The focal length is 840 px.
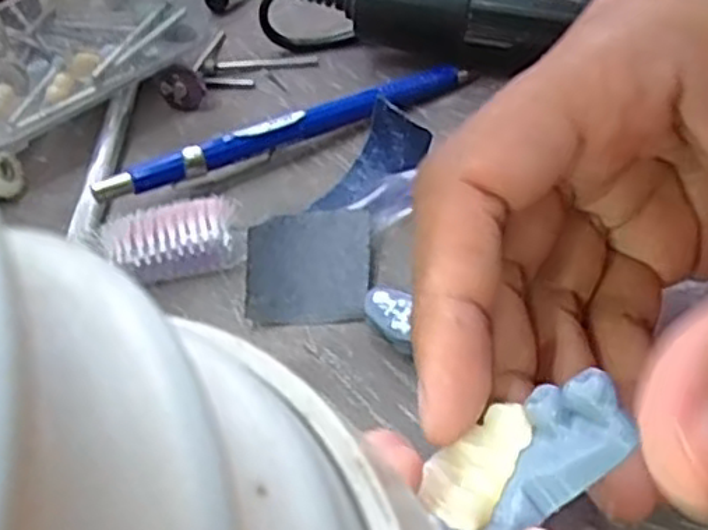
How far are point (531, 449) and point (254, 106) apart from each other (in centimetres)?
17.5

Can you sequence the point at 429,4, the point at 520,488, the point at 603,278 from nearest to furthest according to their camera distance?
1. the point at 520,488
2. the point at 603,278
3. the point at 429,4

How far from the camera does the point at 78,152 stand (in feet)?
0.889

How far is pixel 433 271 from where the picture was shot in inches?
5.67

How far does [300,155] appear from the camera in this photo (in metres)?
0.262

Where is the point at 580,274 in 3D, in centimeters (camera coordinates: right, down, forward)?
(4.7, 0.2, 17.7)

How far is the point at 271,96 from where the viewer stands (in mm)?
284

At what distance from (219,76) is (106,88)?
0.047 metres

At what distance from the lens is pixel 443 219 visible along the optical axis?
5.69 inches

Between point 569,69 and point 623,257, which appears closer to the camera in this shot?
point 569,69

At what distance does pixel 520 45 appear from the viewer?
27.0cm

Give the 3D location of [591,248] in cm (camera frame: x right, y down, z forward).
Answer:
(5.0, -0.3, 17.9)

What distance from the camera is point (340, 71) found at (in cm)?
29.1

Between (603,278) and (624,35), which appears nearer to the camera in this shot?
(624,35)

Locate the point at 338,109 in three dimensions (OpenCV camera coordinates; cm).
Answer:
(-0.5, -4.8, 25.7)

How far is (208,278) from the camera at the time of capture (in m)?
0.231

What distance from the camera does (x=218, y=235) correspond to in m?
0.227

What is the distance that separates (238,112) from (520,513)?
18.3 cm

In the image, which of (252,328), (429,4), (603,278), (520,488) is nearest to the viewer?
(520,488)

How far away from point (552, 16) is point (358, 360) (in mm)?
132

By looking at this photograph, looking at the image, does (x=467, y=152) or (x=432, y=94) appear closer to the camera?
(x=467, y=152)

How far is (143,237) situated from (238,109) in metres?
0.073
